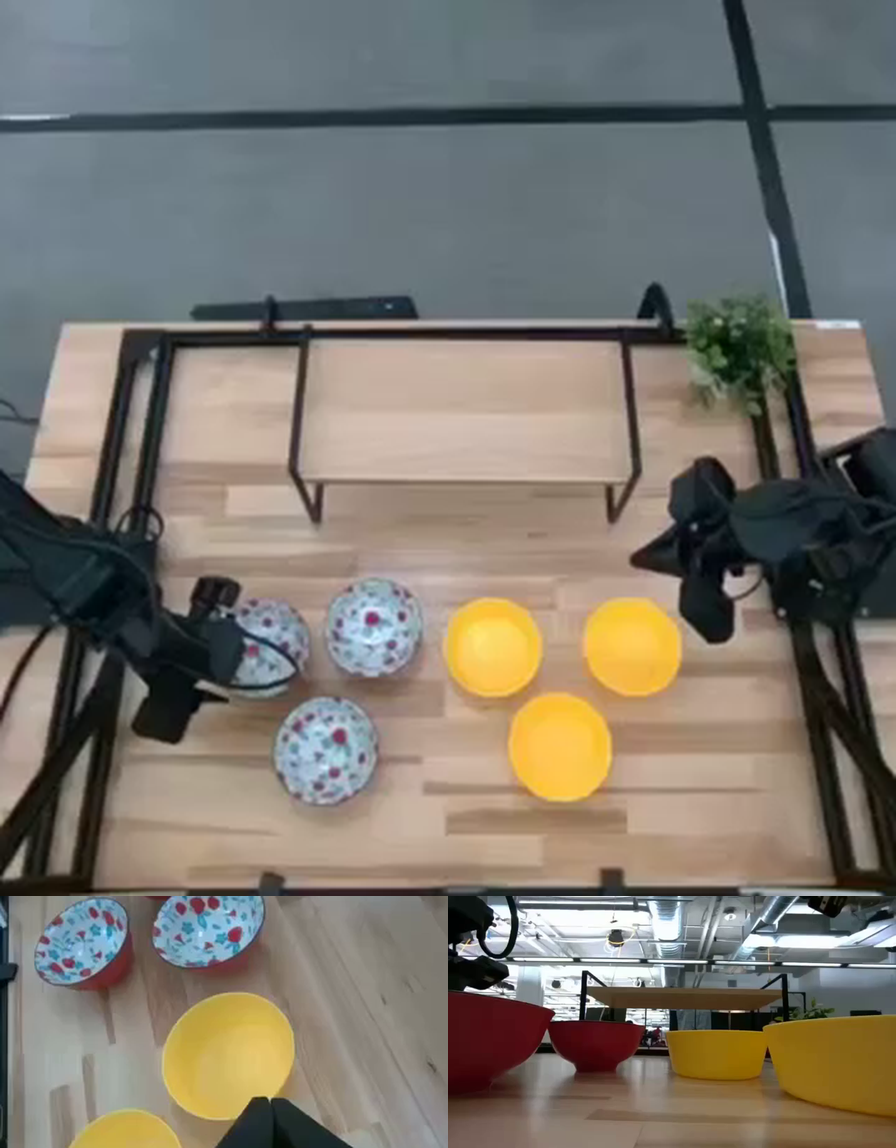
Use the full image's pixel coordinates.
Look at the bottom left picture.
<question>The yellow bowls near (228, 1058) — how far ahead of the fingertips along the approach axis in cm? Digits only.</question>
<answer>27.4</answer>
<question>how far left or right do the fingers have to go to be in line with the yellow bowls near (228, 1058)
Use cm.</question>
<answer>left by 1.0</answer>
